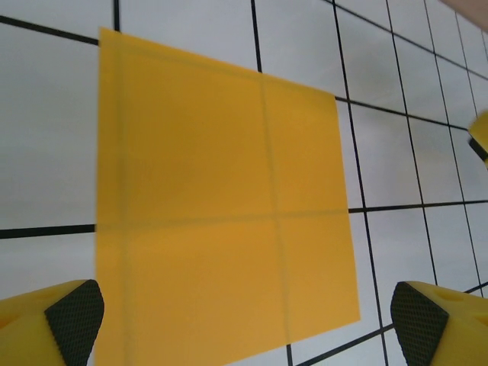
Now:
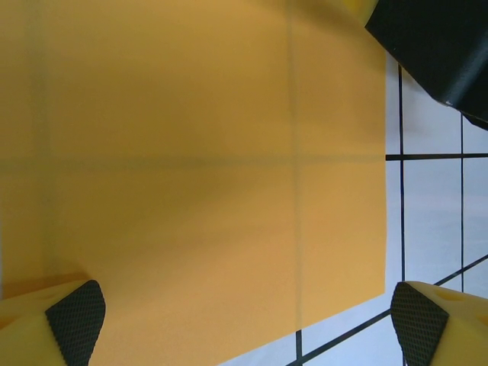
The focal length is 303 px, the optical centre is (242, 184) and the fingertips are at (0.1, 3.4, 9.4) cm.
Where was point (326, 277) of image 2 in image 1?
[308, 303]
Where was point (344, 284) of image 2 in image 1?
[323, 310]
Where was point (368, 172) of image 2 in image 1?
[335, 223]
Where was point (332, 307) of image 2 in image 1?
[315, 328]
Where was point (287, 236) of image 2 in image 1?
[274, 272]
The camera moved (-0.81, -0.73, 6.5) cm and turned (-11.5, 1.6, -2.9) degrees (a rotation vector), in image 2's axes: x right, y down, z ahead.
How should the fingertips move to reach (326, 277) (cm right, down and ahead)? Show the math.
Match in image 1: (308, 303)
Lens distortion: small
Without the rotation = (308, 303) rotated by (11.5, -1.6, 2.9) degrees = (292, 239)
Shift in y = 239 − 277 = -38 px
Pixels from centre = 239 − 184 = 55 px
Depth = (focal length × move down − pixels from centre × move ahead) ÷ shift = (303 × (-0.73) − 55 × 6.5) ÷ (-38) = (-221.19 − 357.5) ÷ (-38) = -578.69 ÷ (-38) = 15.2 cm
Right of the camera = (x − centre x) × depth ÷ focal length = (326 − 242) × 15.2 ÷ 303 = 4.2 cm
Down from the camera = (y − centre y) × depth ÷ focal length = (277 − 184) × 15.2 ÷ 303 = 4.7 cm
From the fingertips = (right, down, depth) − fingertips = (4.2, 4.7, 15.2) − (0.1, 3.4, 9.4) = (4.1, 1.3, 5.8) cm
Would closing now pinch that exact spot? no
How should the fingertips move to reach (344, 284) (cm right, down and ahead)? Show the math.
Match in image 1: (323, 310)
Lens distortion: small
Without the rotation = (323, 310) rotated by (11.5, -1.6, 2.9) degrees = (305, 246)
Shift in x = 305 − 344 = -39 px
Pixels from centre = 305 − 242 = 63 px
Depth = (focal length × move right − pixels from centre × move ahead) ÷ shift = (303 × (-0.81) − 63 × 6.5) ÷ (-39) = (-245.43 − 409.5) ÷ (-39) = -654.93 ÷ (-39) = 16.8 cm
Right of the camera = (x − centre x) × depth ÷ focal length = (344 − 242) × 16.8 ÷ 303 = 5.7 cm
Down from the camera = (y − centre y) × depth ÷ focal length = (284 − 184) × 16.8 ÷ 303 = 5.5 cm
From the fingertips = (right, down, depth) − fingertips = (5.7, 5.5, 16.8) − (0.1, 3.4, 9.4) = (5.6, 2.1, 7.4) cm
Would closing now pinch that exact spot? no
